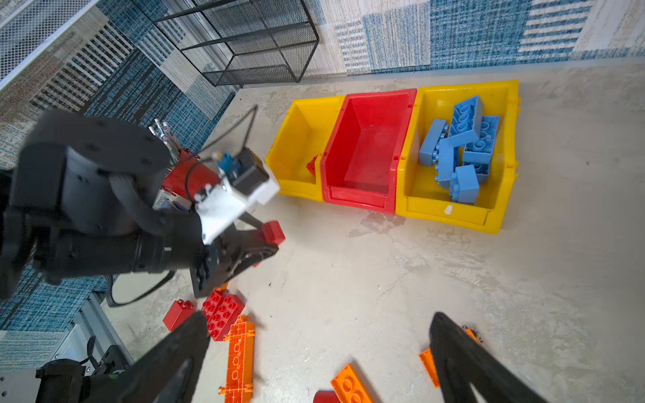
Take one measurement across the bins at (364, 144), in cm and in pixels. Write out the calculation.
Physical span ≈ 18.2 cm
Edge pixels: (353, 206), (375, 93)
Span in the image = √((375 − 353)² + (206 − 93)²) = 115 px
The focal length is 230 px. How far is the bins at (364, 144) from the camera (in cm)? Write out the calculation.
Distance from the camera = focal length × physical span / span in the image = 230 × 18.2 / 115 = 36.4 cm
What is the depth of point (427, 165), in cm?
36.3
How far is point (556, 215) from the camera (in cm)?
27.8
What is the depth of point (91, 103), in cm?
54.5
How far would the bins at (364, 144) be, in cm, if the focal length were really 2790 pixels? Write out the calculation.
Distance from the camera = focal length × physical span / span in the image = 2790 × 18.2 / 115 = 441.5 cm
